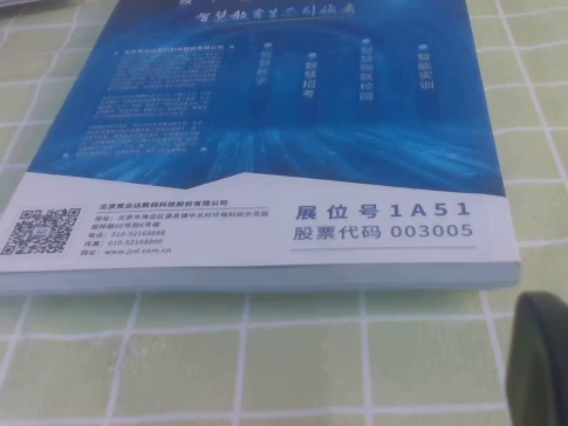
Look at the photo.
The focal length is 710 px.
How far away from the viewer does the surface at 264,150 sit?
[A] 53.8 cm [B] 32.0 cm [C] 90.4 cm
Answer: B
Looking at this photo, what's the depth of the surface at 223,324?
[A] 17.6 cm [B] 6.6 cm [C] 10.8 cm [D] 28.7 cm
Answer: D
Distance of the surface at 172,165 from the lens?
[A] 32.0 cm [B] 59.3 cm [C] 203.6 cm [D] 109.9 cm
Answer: A
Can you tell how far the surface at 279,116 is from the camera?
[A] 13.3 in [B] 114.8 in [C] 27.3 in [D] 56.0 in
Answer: A
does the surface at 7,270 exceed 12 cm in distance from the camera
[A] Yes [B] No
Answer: A
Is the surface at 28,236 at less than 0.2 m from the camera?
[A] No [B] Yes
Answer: A
